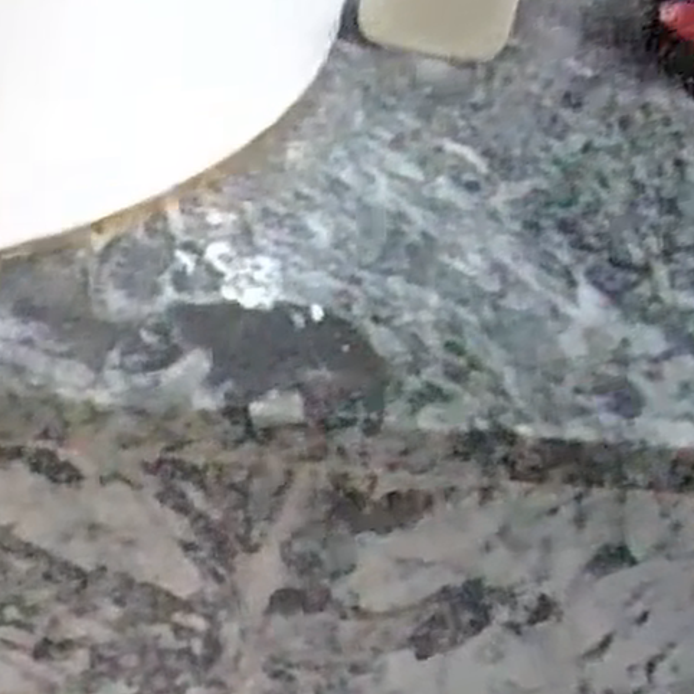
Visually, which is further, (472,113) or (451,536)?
(472,113)

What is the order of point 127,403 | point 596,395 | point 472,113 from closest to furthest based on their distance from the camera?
point 127,403, point 596,395, point 472,113

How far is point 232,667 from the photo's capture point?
0.32 metres

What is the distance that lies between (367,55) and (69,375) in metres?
0.20

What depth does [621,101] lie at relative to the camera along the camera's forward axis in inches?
15.84

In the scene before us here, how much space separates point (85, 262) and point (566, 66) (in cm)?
21.1

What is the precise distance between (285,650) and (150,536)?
5.9 cm

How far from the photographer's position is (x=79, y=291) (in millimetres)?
276

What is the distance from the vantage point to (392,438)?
0.869 feet

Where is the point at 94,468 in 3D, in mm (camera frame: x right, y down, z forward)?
(-59, 28, 265)

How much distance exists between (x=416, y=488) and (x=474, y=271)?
6.7 centimetres

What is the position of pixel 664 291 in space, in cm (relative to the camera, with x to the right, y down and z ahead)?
(8.4, -1.5, 31.8)

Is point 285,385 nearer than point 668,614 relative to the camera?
Yes

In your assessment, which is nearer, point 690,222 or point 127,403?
point 127,403

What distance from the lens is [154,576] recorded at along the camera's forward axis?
0.29 meters

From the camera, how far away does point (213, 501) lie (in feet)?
0.90

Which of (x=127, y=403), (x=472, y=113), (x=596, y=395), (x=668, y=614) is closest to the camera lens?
(x=127, y=403)

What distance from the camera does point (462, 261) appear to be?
314 mm

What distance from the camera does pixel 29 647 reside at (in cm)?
31.1

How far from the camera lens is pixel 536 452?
269 millimetres

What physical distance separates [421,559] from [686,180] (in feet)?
0.50

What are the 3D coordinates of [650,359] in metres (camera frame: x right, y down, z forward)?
(0.074, 0.002, 0.295)
